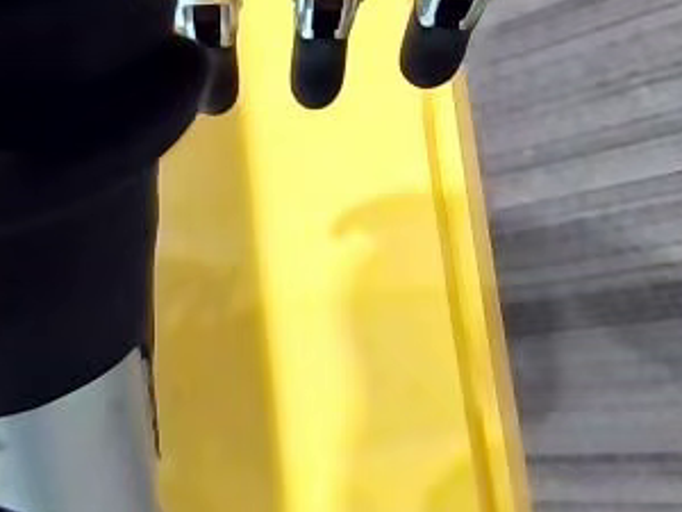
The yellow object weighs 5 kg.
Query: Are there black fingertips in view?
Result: Yes, along the top edge.
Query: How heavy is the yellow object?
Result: The yellow object weighs 5 kg.
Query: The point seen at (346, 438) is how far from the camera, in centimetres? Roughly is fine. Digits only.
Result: 47
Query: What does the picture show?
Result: It shows black and silver robot gripper parts over a smooth yellow object beside a grey wood-look surface.
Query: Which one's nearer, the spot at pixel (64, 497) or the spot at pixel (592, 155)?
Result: spot at pixel (64, 497)
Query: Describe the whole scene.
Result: Black gripper fingertips with shiny metallic parts reach in from the top, and a large black and silver part fills the left side. Below them is a smooth yellow surface with a raised edge on its right. A grey, streaked, wood-look surface is visible on the right.
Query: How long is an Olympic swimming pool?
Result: 50 metres.
